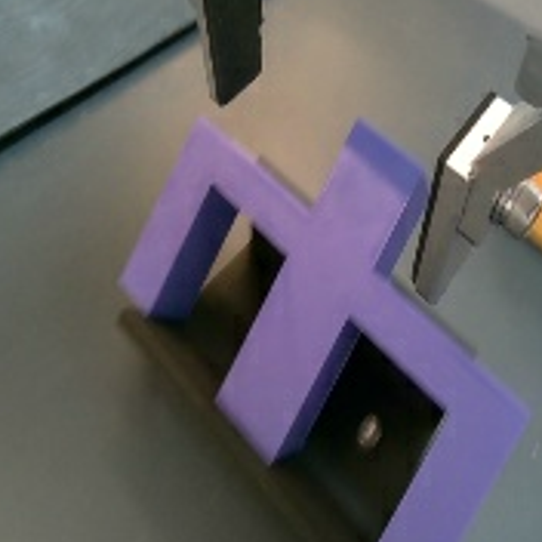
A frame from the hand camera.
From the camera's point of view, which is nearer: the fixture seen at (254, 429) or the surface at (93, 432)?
The fixture seen at (254, 429).
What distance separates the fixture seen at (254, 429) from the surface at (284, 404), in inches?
Around 0.6 in.
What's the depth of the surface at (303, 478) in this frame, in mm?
Around 193 mm.
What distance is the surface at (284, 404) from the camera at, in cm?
Around 18.2 cm.
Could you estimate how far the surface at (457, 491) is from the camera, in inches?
Around 6.1 in.
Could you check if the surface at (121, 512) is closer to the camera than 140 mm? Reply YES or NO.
NO.
